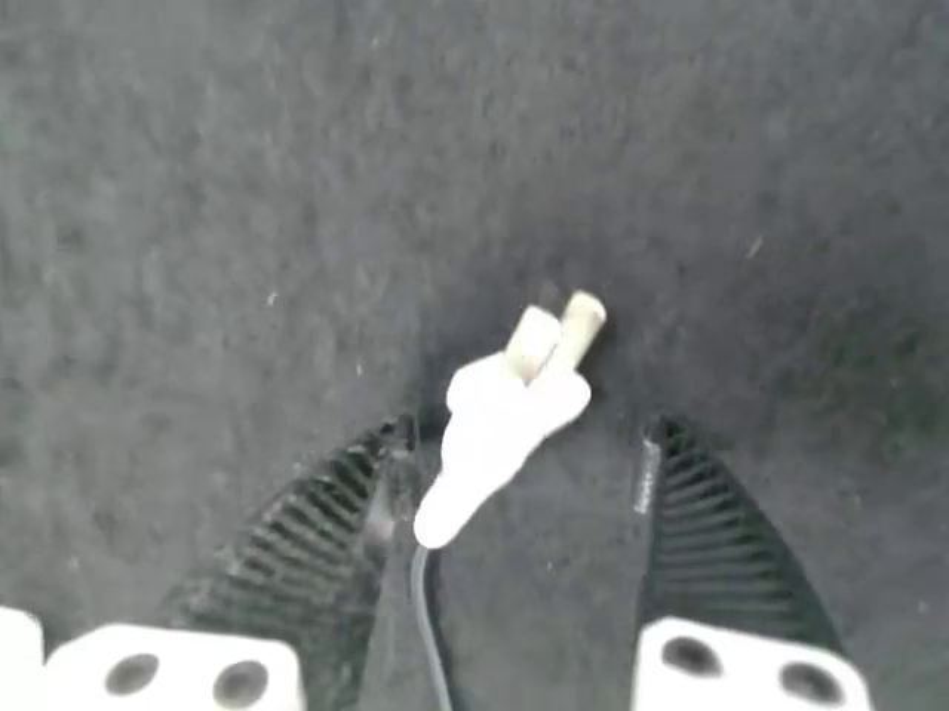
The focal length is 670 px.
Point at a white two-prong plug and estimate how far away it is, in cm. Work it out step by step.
Location: (497, 422)
Edges: (458, 370), (535, 448)
Apparent size = sqrt((535 - 458)^2 + (448 - 370)^2) = 110 px
Physical size ≈ 1.9 cm
Depth = focal length * physical size / apparent size = 670 * 1.9 / 110 = 11.6 cm
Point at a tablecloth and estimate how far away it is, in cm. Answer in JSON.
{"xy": [224, 178], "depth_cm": 10.6}
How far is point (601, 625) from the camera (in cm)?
14.3
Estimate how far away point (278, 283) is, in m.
0.113
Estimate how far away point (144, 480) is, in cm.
13.2
